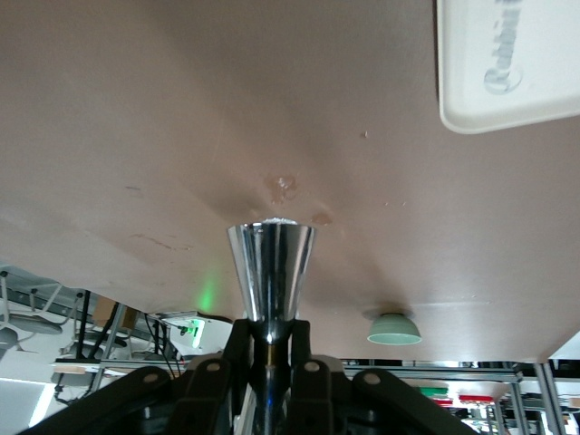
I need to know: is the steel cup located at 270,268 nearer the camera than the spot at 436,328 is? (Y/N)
Y

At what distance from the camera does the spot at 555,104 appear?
From the lens, the spot at 555,104 is about 11.7 inches away.

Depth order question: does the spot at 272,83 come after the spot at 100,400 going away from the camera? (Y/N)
Y

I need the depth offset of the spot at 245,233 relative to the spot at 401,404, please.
Seen from the camera, the spot at 245,233 lies further off than the spot at 401,404 by about 1.6 inches.

